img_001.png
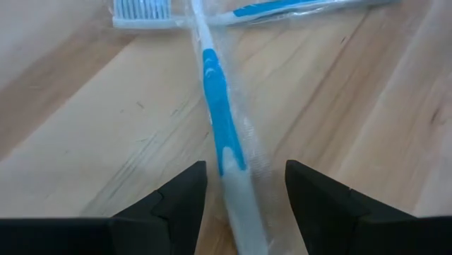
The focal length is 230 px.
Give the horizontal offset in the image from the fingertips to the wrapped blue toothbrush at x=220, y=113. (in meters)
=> 0.013 m left
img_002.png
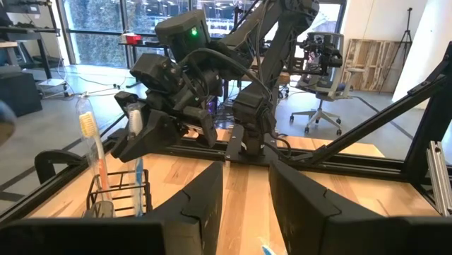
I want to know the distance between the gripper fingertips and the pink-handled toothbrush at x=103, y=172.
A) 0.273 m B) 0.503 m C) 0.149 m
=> A
